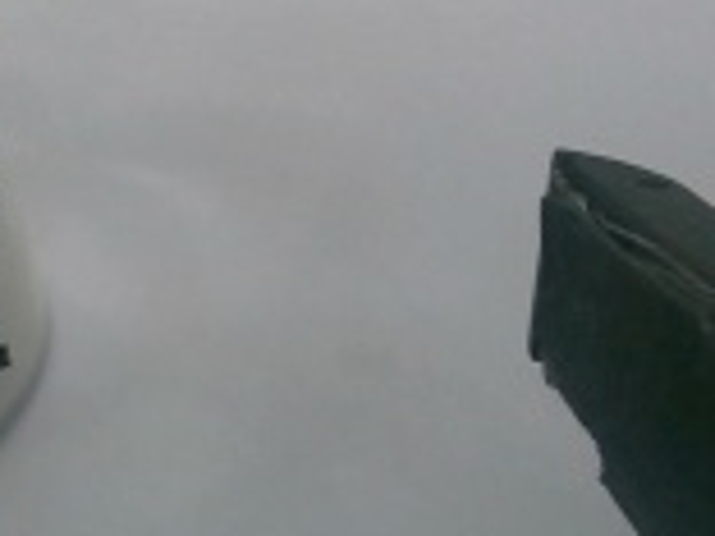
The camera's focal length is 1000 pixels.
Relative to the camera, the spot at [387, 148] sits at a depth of 25 cm.
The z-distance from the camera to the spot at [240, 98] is 26 cm.
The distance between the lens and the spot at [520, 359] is 20 cm.
